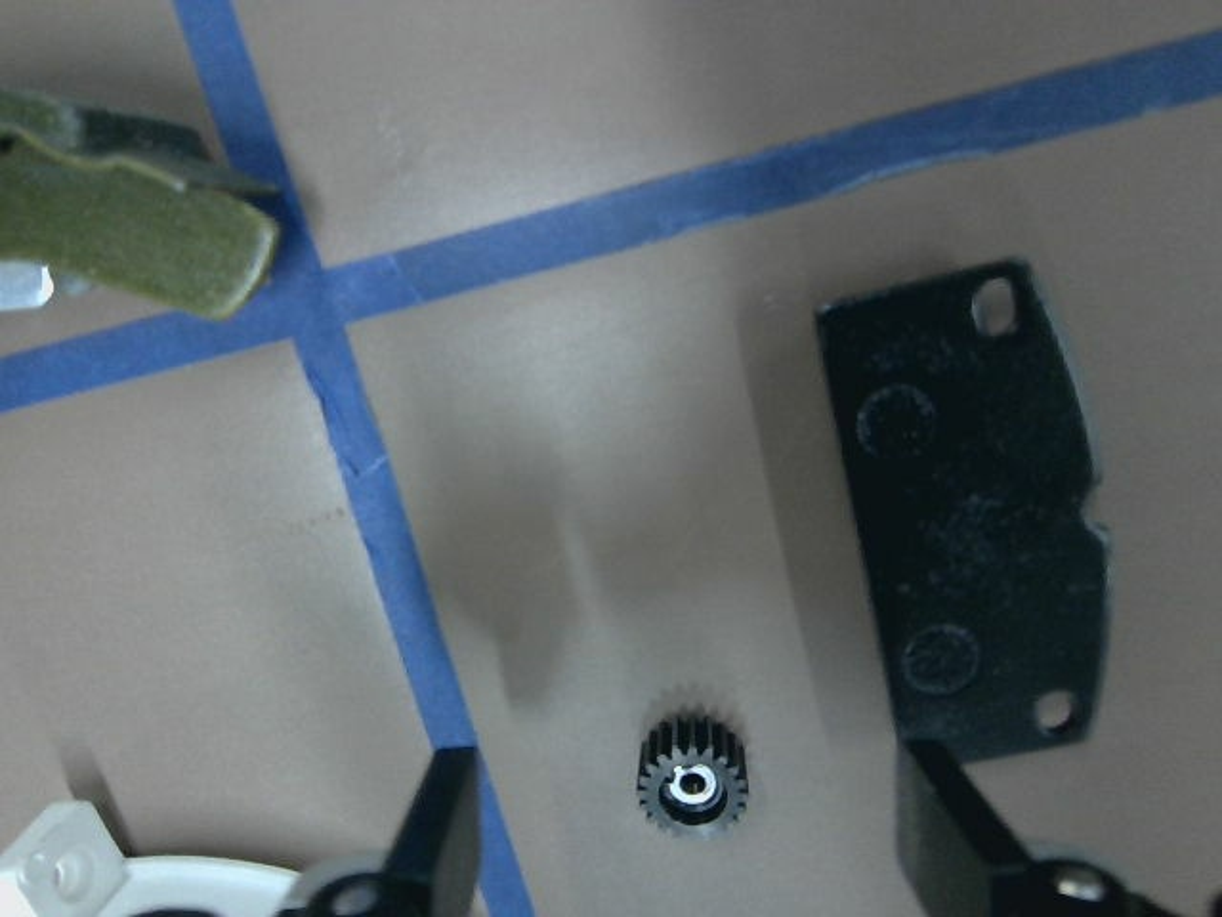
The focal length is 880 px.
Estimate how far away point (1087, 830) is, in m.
0.197
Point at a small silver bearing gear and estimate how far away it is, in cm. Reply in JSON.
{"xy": [694, 763], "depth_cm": 18.6}
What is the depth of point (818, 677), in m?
0.190
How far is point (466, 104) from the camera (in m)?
0.162
